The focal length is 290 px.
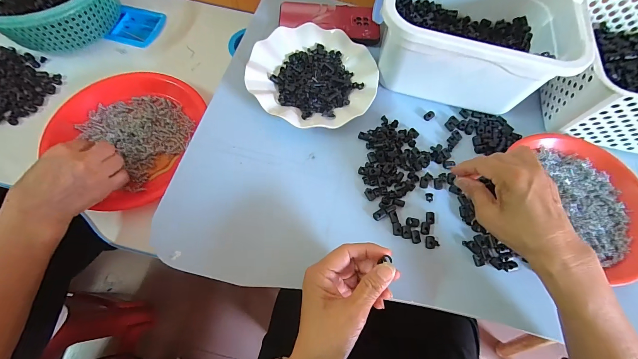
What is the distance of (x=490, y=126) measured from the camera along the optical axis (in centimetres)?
42.8

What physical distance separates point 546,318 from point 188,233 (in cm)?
40.9

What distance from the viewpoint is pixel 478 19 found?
18.26 inches

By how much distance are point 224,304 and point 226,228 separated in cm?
76.5

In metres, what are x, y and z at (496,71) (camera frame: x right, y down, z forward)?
(0.218, -0.133, 0.357)

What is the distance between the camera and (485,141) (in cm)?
41.3

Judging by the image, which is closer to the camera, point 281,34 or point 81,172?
point 81,172

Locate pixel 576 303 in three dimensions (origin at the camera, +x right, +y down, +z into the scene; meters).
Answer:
(0.228, 0.109, 0.257)

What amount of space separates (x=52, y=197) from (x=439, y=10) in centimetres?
57.2

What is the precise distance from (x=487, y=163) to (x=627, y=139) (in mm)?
264

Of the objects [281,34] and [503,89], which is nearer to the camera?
[503,89]

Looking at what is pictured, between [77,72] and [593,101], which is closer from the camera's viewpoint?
[593,101]

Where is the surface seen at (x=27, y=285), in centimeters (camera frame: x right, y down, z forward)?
(-30.2, 11.0, 30.1)

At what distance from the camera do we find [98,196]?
35.7 centimetres

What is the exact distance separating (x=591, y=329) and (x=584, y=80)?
29.3 cm

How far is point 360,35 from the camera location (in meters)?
0.468

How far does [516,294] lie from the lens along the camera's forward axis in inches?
13.24

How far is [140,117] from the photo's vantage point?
0.452 m

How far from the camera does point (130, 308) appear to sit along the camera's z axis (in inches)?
31.99

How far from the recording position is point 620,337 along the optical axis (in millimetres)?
248

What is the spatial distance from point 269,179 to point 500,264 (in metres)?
0.300

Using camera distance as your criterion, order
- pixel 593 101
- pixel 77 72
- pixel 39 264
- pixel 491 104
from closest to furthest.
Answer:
pixel 39 264
pixel 593 101
pixel 491 104
pixel 77 72

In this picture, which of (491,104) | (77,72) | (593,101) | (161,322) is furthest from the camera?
(161,322)
